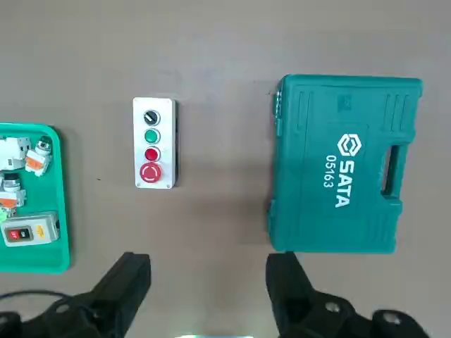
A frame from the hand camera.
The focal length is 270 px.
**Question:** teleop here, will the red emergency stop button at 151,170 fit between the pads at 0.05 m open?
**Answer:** yes

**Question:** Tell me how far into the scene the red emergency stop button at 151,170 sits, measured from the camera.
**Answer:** 49.9 cm

